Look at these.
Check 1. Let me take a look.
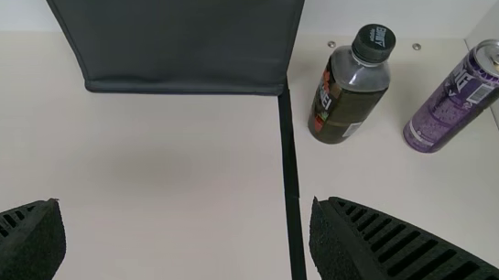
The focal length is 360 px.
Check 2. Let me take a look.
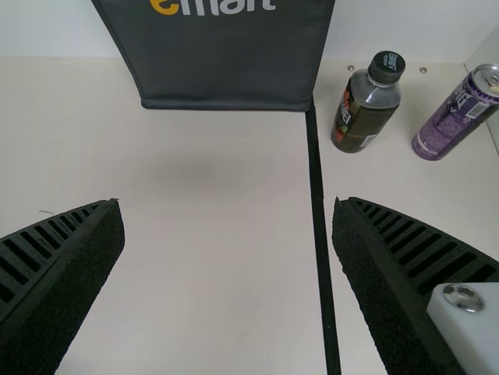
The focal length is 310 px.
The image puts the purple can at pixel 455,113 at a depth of 417 mm.
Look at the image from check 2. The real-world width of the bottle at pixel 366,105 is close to 72 mm.
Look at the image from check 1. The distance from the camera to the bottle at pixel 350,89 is 404 mm.
